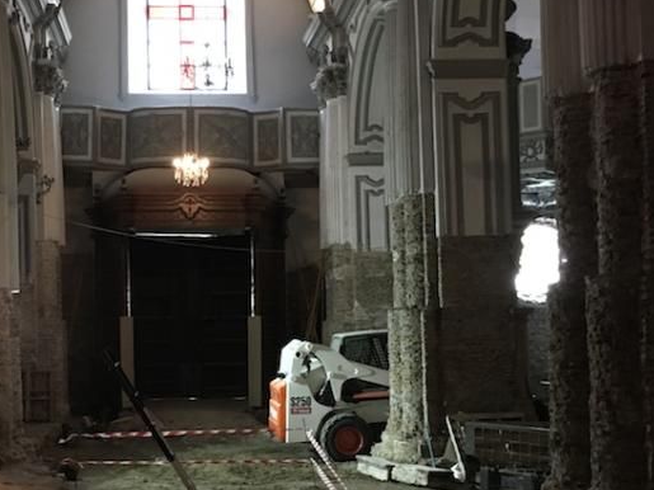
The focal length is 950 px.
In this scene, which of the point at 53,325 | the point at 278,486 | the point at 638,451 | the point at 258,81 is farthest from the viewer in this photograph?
the point at 258,81

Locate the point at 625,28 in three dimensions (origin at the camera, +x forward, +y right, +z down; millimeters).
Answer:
(7015, 2109, -1532)

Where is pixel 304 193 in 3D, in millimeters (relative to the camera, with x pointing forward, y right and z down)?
(21057, -514, -1127)

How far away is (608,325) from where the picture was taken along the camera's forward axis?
271 inches

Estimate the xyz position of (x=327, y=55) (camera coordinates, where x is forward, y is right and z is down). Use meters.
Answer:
(19.04, -0.02, -3.74)

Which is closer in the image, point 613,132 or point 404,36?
point 613,132

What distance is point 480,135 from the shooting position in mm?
12315

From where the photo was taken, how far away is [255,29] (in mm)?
21218

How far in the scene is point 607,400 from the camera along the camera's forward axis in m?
6.86

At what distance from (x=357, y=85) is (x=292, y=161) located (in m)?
3.33

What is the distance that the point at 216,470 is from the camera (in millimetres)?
12225

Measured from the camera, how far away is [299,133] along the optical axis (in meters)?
20.4

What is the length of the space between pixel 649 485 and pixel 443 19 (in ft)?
23.8

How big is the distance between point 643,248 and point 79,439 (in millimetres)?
11291

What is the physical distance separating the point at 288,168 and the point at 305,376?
763cm

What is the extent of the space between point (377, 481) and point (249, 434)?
4770mm

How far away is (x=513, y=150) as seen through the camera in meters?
12.4

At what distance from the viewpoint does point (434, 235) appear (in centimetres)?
1215

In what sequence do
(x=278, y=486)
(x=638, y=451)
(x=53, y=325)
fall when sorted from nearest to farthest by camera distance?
(x=638, y=451) < (x=278, y=486) < (x=53, y=325)

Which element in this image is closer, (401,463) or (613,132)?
(613,132)

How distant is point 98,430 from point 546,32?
39.4 ft

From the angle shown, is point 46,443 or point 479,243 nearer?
point 479,243

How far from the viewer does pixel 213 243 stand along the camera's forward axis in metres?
21.3
